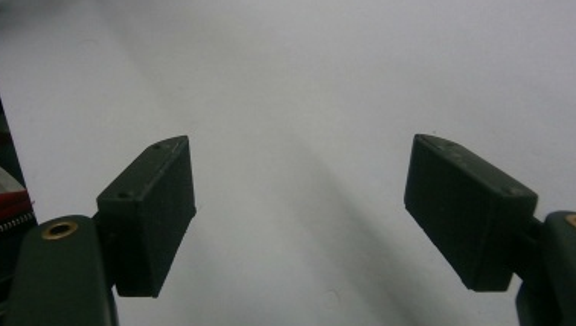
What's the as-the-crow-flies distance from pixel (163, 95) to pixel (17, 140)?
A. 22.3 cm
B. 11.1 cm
B.
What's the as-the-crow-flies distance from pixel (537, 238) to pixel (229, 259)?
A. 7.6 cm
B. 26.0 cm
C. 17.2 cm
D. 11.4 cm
D.
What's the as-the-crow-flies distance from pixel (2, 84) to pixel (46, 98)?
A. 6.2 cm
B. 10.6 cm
A.
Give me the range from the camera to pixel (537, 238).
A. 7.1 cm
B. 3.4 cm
A.
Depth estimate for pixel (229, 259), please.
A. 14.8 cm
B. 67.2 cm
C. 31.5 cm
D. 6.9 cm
A.
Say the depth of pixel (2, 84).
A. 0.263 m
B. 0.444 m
A.
